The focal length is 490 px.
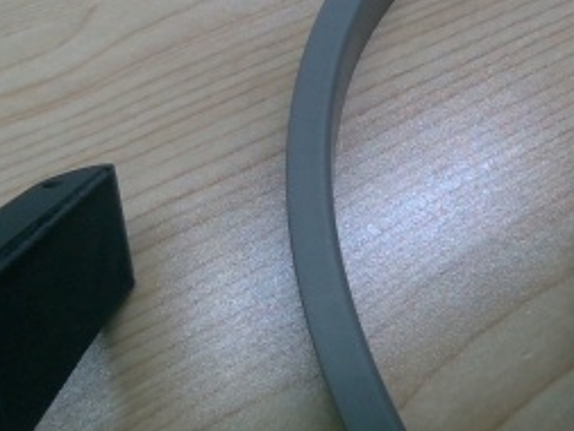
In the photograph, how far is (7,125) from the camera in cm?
11.4

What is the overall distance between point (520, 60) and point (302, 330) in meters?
0.080

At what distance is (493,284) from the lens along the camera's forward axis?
9.3cm

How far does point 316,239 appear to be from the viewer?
0.080m

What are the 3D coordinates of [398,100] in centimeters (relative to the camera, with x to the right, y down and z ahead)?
(2.5, -2.6, 10.9)

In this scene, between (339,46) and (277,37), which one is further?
(277,37)

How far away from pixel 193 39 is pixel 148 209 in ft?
0.143

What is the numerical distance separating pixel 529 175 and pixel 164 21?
0.092 m

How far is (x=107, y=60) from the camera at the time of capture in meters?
0.119

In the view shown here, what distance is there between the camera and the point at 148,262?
10.1 centimetres

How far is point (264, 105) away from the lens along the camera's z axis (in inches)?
4.37

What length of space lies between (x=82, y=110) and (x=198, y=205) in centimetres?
3.6

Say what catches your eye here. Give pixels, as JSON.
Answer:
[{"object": "grey ring", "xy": [316, 223]}]

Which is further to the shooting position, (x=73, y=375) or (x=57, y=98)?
(x=57, y=98)

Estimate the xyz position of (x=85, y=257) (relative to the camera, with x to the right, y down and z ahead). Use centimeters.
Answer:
(-2.9, 0.6, 7.6)

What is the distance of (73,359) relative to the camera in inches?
2.95

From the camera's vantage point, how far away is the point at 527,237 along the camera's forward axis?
95 millimetres

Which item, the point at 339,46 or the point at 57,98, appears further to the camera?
the point at 57,98
